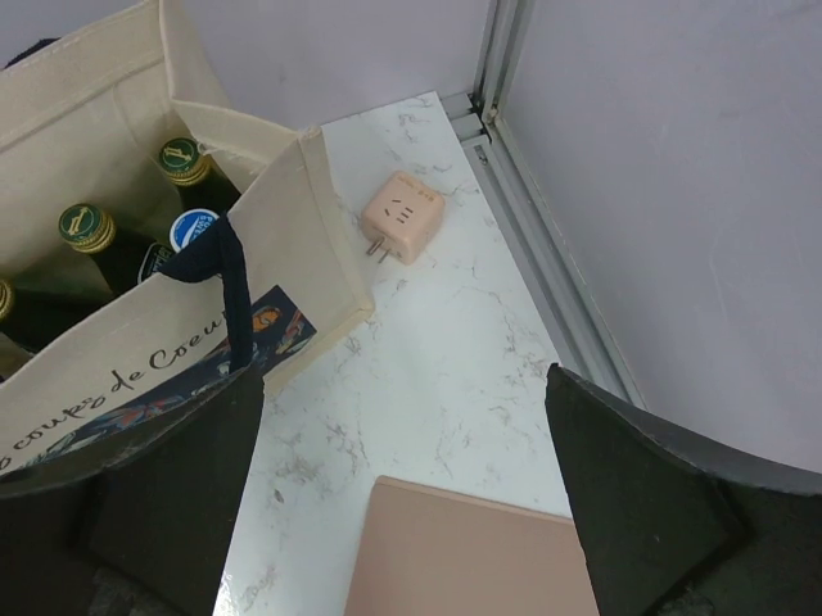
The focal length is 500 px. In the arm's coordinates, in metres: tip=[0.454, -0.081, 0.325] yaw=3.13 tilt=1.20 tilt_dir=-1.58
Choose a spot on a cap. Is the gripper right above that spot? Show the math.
Cap: pixel (86, 227)
Spot straight below the gripper: (405, 449)
Gap right in the picture ≈ -0.188 m
Gap up in the picture ≈ 0.115 m
Picture right, in the arm's axes = (cos(yaw), sin(yaw)) = (cos(3.13), sin(3.13)) = (-1.000, 0.012)
Picture up, in the arm's axes = (-sin(yaw), cos(yaw)) = (-0.012, -1.000)
Move = gap right × picture right + gap up × picture up = -0.188 × (-1.000, 0.012) + 0.115 × (-0.012, -1.000) = (0.187, -0.117) m
Target = tip + move = (0.454, -0.081) + (0.187, -0.117) = (0.641, -0.198) m
Distance to move = √(0.187² + (-0.117)²) = 0.221 m
Lined up (within 0.02 m)? 0.221 ≥ 0.02, so no
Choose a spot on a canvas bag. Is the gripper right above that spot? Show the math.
Canvas bag: pixel (93, 105)
Spot straight below the gripper: (405, 449)
Gap right in the picture ≈ -0.170 m
Gap up in the picture ≈ 0.167 m
Picture right, in the arm's axes = (cos(yaw), sin(yaw)) = (cos(3.13), sin(3.13)) = (-1.000, 0.012)
Picture up, in the arm's axes = (-sin(yaw), cos(yaw)) = (-0.012, -1.000)
Move = gap right × picture right + gap up × picture up = -0.170 × (-1.000, 0.012) + 0.167 × (-0.012, -1.000) = (0.168, -0.169) m
Target = tip + move = (0.454, -0.081) + (0.168, -0.169) = (0.622, -0.250) m
Distance to move = √(0.168² + (-0.169)²) = 0.238 m
Lined up (within 0.02 m)? 0.238 ≥ 0.02, so no
